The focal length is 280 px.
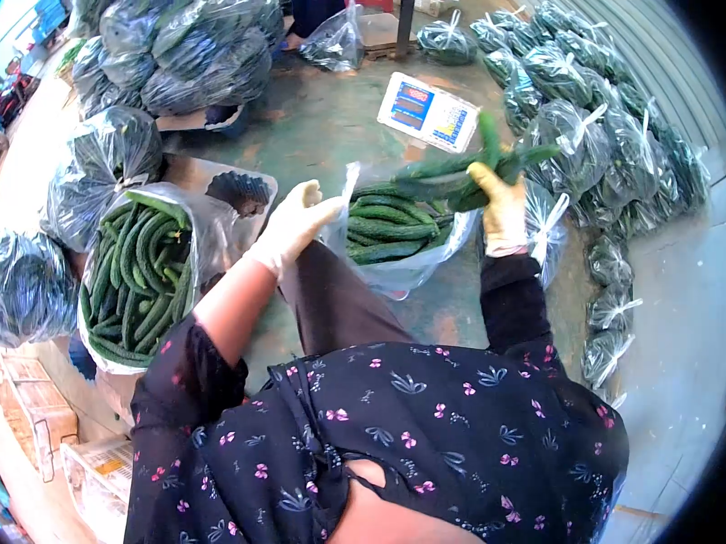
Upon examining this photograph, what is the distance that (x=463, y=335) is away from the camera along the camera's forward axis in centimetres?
87.4

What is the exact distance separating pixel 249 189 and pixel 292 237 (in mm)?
647

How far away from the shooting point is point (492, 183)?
0.320m

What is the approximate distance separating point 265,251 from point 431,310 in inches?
27.54

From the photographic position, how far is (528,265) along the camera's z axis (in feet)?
1.104

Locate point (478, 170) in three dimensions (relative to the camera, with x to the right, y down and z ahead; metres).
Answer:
(0.153, -0.130, 0.322)

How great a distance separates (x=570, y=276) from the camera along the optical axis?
96.2 centimetres

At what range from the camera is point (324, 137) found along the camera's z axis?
98.4 centimetres

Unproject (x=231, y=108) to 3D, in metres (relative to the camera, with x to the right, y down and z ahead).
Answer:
(-0.476, -0.617, 0.825)

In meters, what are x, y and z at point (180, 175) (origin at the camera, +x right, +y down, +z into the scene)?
(-0.622, -0.335, 0.766)

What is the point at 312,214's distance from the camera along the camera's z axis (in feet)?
1.113

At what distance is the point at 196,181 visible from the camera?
76.4cm

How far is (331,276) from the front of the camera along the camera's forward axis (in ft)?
1.498

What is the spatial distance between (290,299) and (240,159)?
0.795 m

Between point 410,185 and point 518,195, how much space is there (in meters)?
0.162

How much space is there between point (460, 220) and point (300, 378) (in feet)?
1.605

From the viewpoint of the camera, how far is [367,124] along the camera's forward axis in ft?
3.295
